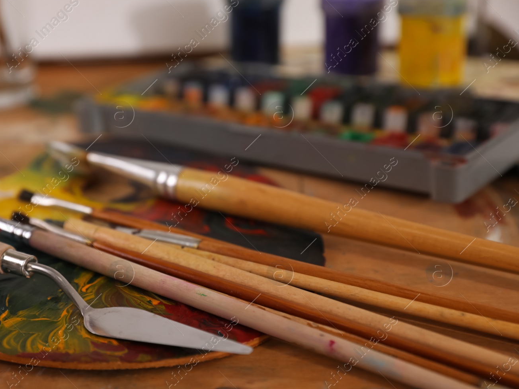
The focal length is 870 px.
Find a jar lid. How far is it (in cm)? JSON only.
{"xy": [432, 5], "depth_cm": 46.8}
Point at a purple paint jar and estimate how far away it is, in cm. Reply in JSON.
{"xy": [352, 31], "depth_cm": 50.4}
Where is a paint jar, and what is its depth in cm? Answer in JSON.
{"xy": [432, 41], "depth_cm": 47.8}
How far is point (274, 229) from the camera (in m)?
0.377
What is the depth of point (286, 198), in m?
0.371
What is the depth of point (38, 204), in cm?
40.2
